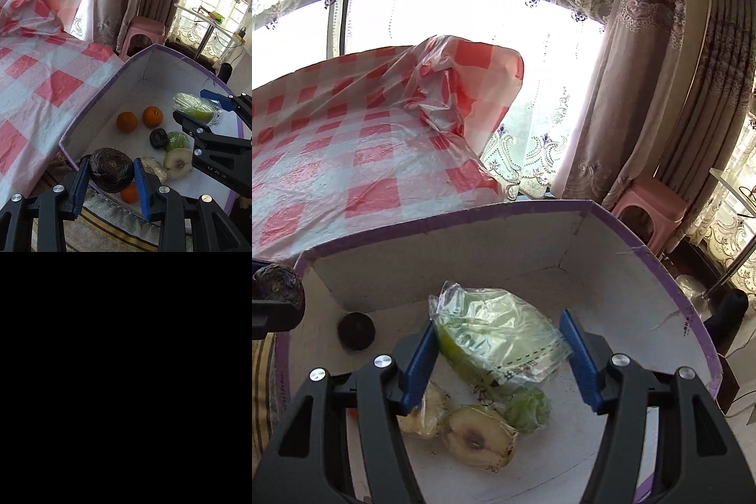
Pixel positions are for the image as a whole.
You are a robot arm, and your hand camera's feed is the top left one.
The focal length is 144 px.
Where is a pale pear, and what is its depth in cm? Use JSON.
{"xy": [178, 162], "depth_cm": 23.5}
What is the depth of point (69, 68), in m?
0.21
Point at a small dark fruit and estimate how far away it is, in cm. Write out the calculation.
Position in the image: (158, 137)
Opposite edges: (157, 128), (159, 148)
Apparent size = sqrt((159 - 157)^2 + (148 - 128)^2) = 20 px
True size ≈ 4.0 cm
Depth = focal length * true size / apparent size = 144 * 4.0 / 20 = 28.8 cm
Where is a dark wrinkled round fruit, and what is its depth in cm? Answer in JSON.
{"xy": [110, 169], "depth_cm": 10.9}
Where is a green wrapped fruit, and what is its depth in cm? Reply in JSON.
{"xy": [178, 140], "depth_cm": 26.3}
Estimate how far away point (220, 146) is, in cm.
10.8
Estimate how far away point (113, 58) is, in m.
0.23
